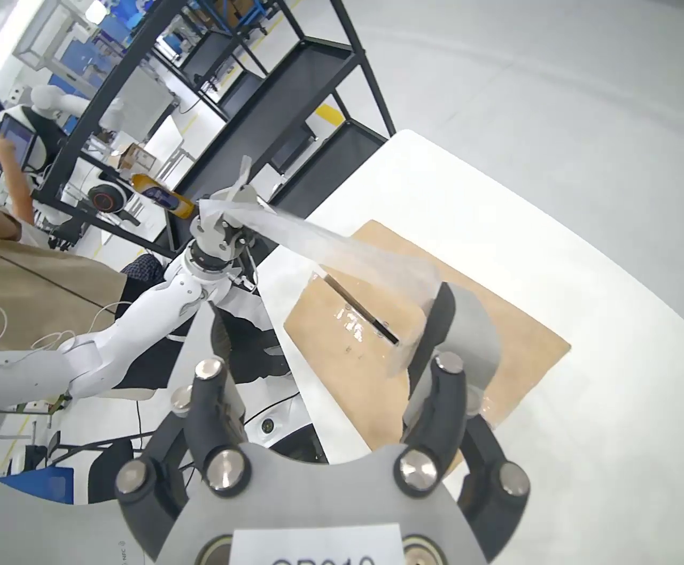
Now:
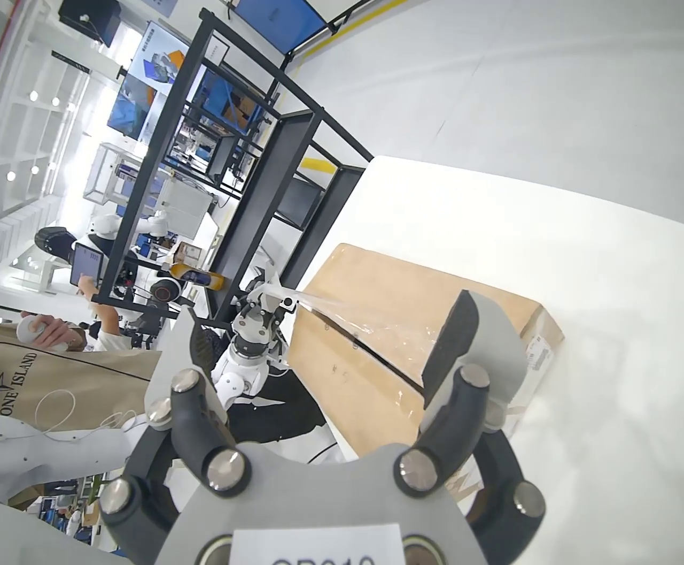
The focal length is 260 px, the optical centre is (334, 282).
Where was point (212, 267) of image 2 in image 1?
[179, 188]
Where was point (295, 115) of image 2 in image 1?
[325, 44]
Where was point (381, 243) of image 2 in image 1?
[391, 224]
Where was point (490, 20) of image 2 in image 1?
[532, 27]
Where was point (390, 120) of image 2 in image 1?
[404, 87]
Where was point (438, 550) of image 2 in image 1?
on the gripper
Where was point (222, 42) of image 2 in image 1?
out of view
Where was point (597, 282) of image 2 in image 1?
[582, 322]
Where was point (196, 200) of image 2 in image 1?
[156, 96]
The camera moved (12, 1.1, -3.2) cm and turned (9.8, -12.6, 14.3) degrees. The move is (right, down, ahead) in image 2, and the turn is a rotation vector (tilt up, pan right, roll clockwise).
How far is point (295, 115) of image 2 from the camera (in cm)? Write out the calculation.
Match in image 1: (325, 44)
Lens distortion: too large to triangulate
Estimated depth ~ 86.2 cm
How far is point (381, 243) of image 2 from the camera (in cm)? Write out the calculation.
Match in image 1: (391, 224)
Lens distortion: small
With the camera's turn undone = (391, 224) rotated by (-9.8, 12.6, -14.3) degrees = (440, 247)
Parallax in x = 440 - 381 = 59 px
Pixels from centre = 440 - 334 = 106 px
Depth = (focal length * move right - pixels from centre * move ahead) / parallax = (260 * 12 - 106 * (-3.2)) / 59 = (3120 - (-339.2)) / 59 = 3459.2 / 59 = 58.6 cm
